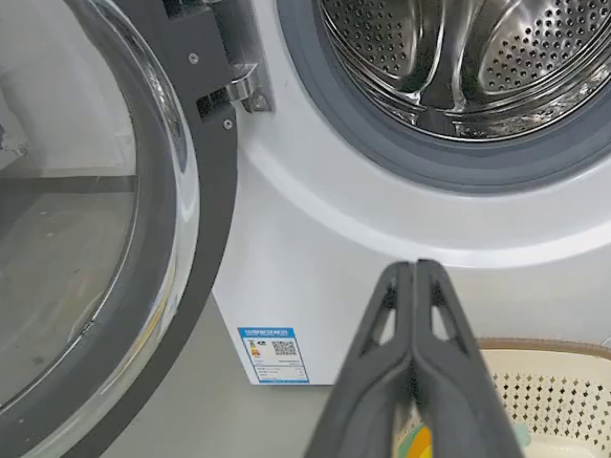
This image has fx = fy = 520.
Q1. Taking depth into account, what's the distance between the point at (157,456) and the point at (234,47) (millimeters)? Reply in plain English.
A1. Straight-line distance, the point at (157,456) to the point at (234,47): 517 millimeters.

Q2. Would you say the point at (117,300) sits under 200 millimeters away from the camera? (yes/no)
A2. No.

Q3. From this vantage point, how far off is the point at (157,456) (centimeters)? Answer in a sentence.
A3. From where the picture was taken, the point at (157,456) is about 68.9 centimeters away.

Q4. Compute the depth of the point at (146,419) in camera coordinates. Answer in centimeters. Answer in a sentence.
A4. In this image, the depth of the point at (146,419) is roughly 73.8 centimeters.

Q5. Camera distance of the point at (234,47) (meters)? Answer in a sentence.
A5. In this image, the depth of the point at (234,47) is roughly 0.437 meters.

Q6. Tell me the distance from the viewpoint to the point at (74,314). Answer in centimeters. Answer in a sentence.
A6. From the viewpoint of this photo, the point at (74,314) is 38.7 centimeters away.

